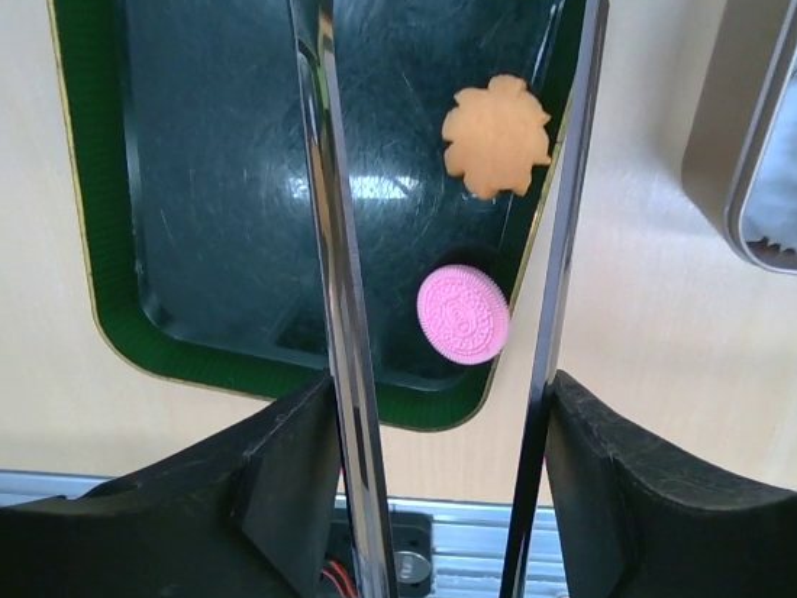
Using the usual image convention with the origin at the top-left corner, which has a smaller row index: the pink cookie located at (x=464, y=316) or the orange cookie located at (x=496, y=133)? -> the orange cookie
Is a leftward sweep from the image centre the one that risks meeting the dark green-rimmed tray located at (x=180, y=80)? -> yes
